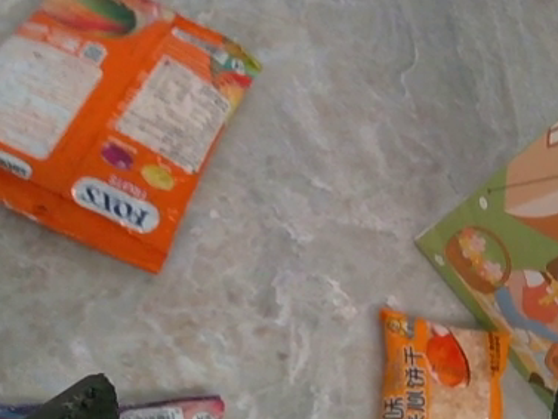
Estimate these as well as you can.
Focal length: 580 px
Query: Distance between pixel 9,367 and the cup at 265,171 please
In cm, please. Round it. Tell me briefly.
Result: I don't see any cup in this image.
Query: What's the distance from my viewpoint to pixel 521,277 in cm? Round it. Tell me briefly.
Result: Close to 30 cm.
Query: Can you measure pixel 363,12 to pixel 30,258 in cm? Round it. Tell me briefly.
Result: Around 32 cm.
